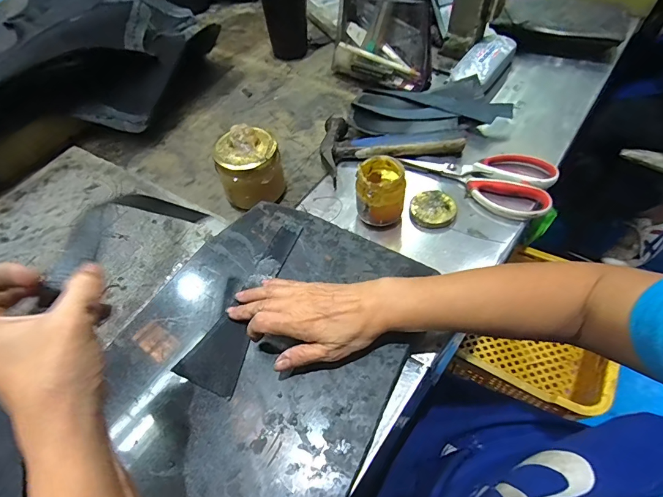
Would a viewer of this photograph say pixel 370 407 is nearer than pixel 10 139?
Yes

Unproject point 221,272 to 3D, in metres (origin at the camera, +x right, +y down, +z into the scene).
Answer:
(-0.120, 0.028, 0.423)

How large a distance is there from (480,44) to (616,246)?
80.0cm

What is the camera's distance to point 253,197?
1.724ft

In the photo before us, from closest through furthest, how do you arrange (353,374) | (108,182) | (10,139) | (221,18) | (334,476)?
(334,476) → (353,374) → (108,182) → (10,139) → (221,18)

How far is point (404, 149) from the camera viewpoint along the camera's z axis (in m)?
0.565

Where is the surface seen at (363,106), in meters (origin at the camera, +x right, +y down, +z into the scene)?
(0.050, -0.222, 0.632)

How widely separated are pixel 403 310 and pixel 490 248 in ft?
0.598

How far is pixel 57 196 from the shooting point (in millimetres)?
520

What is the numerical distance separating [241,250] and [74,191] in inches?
10.51

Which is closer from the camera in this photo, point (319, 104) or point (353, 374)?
point (353, 374)

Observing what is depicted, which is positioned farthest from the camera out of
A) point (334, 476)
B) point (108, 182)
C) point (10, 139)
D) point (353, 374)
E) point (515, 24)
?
point (515, 24)

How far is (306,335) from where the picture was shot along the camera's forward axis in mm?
336

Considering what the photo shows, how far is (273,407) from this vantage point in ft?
1.114

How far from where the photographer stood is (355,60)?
2.248 feet

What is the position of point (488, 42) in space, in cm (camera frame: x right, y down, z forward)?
(26.4, -34.5, 68.5)

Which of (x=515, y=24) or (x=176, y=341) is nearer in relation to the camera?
(x=176, y=341)

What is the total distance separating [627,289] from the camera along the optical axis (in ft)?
1.006

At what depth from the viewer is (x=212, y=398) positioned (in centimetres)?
34.4

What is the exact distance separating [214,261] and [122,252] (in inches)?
4.65

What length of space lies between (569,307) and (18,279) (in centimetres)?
39.5

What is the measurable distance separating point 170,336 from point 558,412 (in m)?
0.734

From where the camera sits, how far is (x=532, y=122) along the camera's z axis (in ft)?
1.986
